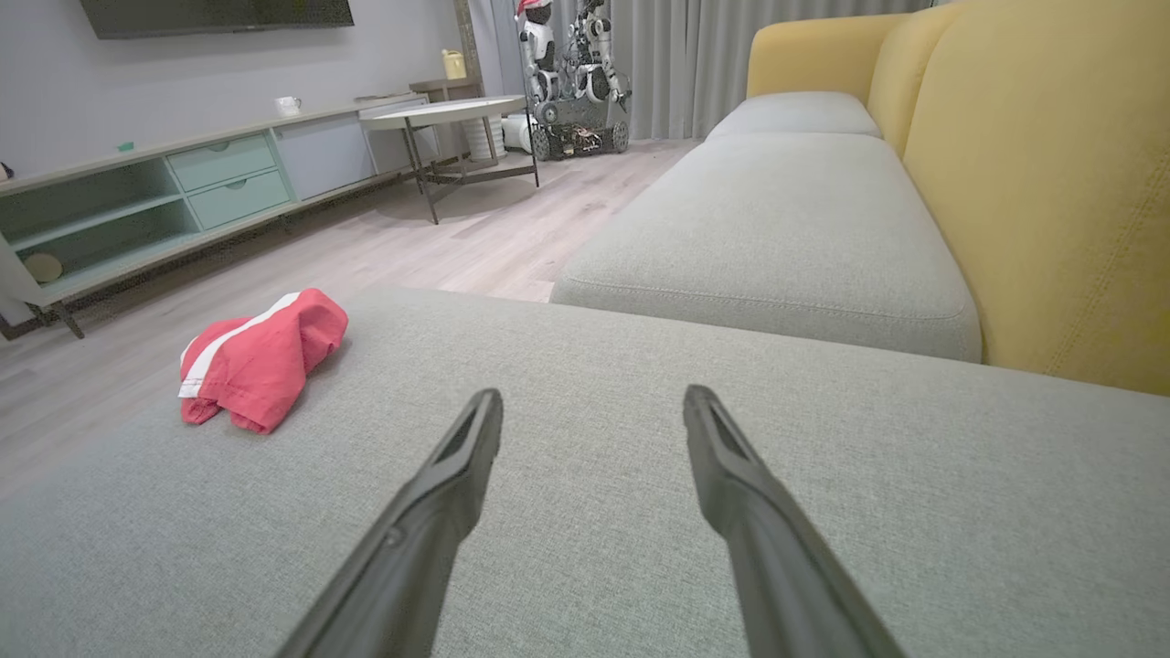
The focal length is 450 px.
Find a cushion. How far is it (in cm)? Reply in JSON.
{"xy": [778, 240], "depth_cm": 62.9}
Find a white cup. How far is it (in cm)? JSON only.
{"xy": [286, 103], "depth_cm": 206.0}
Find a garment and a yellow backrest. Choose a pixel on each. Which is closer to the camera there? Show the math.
Garment: at (249, 359), depth ≈ 38.0 cm
Yellow backrest: at (1037, 143), depth ≈ 48.1 cm
Depths: 38.0 < 48.1
Answer: garment
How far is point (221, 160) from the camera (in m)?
1.766
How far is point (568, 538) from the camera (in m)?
0.250
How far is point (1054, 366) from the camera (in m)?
0.429
